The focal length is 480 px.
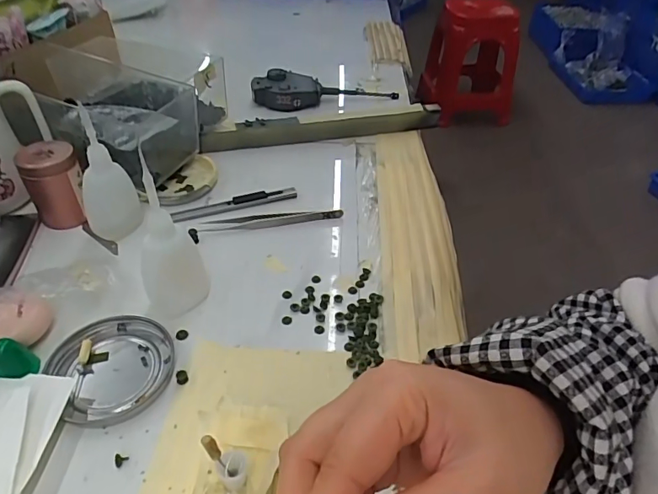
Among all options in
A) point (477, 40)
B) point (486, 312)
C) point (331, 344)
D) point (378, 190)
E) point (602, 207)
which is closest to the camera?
point (331, 344)

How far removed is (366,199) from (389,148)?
0.349ft

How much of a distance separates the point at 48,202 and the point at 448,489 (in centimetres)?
39.2

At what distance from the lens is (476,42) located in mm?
2119

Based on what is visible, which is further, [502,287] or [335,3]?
[502,287]

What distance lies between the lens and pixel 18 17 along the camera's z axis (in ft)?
1.702

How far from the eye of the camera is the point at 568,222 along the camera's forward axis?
172.4 centimetres

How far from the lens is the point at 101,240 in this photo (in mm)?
410

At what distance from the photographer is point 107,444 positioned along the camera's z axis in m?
0.277

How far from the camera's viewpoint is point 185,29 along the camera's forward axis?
1.014 meters

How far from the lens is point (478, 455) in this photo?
0.173 m

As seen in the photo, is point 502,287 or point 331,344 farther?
point 502,287

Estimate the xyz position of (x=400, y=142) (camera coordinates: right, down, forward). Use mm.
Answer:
(84, -122, 556)

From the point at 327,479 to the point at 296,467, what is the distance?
2.0cm

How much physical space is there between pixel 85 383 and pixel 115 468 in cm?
6.8

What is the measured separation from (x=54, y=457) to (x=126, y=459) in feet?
0.135

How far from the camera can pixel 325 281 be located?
38.2 cm

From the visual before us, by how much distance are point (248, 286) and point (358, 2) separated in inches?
36.21

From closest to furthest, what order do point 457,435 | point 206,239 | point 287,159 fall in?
point 457,435 < point 206,239 < point 287,159

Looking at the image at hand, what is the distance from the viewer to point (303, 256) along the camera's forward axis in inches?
15.94

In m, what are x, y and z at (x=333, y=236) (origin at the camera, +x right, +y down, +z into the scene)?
(0.004, -0.009, 0.422)

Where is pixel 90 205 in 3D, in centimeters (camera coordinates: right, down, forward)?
(-19.7, -3.4, 39.2)
